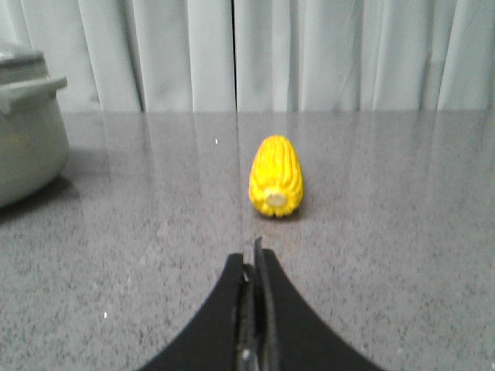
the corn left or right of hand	Right
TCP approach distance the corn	22 cm
